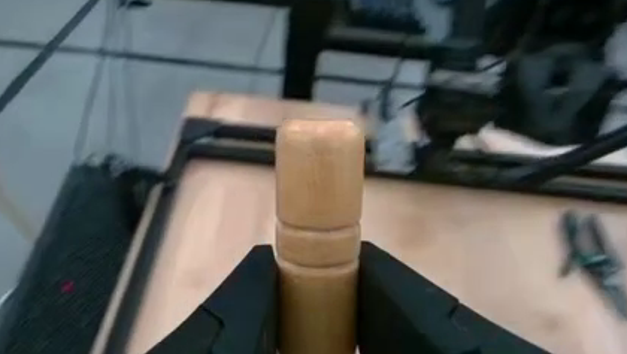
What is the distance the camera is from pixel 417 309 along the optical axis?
0.243ft

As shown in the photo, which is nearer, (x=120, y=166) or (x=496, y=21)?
(x=496, y=21)

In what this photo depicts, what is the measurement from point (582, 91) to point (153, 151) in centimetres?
185.3

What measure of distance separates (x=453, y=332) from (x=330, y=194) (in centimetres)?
2.9

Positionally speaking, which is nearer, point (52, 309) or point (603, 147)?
point (52, 309)

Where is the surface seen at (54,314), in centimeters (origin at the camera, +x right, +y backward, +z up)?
(-29.0, -51.1, -15.4)

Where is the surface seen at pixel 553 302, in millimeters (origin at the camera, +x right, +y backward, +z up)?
(280, -600, -148)

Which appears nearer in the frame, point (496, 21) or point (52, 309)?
point (496, 21)

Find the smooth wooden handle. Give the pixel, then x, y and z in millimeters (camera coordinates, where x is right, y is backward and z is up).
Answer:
[317, 254], at (0, -87, -14)

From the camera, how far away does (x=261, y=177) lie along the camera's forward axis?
68.8 centimetres

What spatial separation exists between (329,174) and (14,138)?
7.344 ft

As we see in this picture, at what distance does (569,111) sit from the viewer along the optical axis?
0.36 metres

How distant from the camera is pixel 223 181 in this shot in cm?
67.1

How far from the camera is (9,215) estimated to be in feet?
5.29

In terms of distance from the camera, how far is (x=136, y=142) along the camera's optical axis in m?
2.02

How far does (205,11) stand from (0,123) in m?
1.50

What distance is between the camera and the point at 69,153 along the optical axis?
1.90 m

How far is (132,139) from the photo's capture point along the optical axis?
203.1 cm
